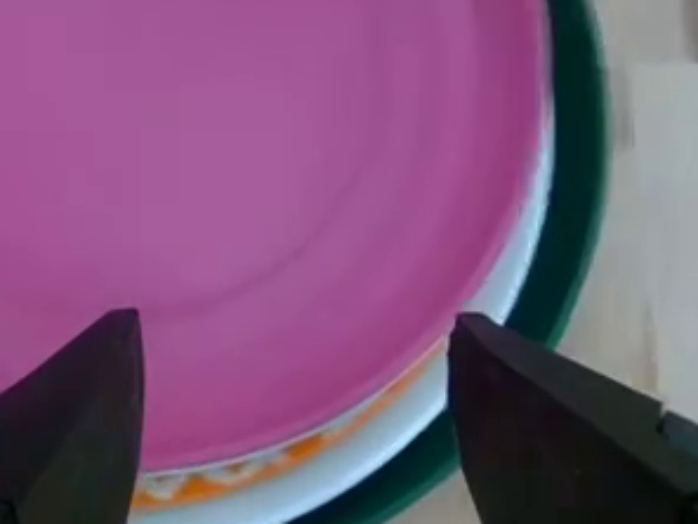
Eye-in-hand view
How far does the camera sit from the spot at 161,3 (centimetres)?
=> 18.7
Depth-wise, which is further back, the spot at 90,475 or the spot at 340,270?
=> spot at 340,270
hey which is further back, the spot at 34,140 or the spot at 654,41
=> spot at 654,41
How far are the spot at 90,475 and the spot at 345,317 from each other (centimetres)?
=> 10.0
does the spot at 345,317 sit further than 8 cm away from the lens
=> yes
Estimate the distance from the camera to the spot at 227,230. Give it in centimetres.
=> 18.0
